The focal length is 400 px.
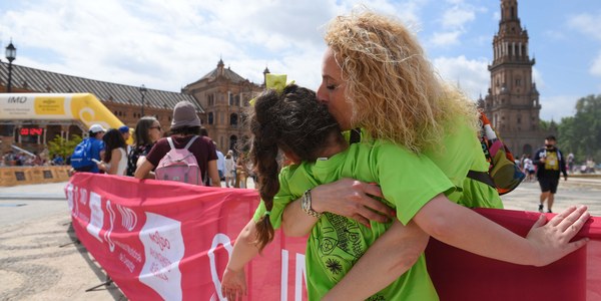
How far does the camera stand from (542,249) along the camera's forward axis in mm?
1054

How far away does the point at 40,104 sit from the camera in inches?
754

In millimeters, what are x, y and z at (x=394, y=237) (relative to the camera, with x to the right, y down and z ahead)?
(263, 243, 1123)

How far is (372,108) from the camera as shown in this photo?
1.13m

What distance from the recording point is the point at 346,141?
1358mm

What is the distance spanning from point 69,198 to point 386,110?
714 cm

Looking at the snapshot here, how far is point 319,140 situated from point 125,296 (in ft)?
11.7

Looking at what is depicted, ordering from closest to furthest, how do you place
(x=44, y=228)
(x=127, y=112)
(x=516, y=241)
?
1. (x=516, y=241)
2. (x=44, y=228)
3. (x=127, y=112)

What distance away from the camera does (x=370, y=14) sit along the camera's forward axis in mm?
1202

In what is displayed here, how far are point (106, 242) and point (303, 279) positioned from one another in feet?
10.8

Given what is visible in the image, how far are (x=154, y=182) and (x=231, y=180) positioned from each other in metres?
15.6

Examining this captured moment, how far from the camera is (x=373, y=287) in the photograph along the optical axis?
1162 mm

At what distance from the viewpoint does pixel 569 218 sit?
110 centimetres

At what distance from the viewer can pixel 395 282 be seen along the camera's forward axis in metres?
1.23

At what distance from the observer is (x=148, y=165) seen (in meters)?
3.89

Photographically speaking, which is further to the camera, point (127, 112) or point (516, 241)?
point (127, 112)

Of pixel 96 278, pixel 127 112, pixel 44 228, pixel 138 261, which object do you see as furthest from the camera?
pixel 127 112

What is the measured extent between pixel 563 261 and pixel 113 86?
8222 centimetres

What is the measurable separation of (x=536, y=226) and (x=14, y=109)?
942 inches

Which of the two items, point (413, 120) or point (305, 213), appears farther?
point (305, 213)

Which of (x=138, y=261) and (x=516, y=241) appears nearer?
(x=516, y=241)

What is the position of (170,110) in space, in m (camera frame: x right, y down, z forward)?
(-25.18, -7.68, 77.62)

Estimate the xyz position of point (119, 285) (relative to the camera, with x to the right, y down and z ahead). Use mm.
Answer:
(-1782, 1328, 3941)
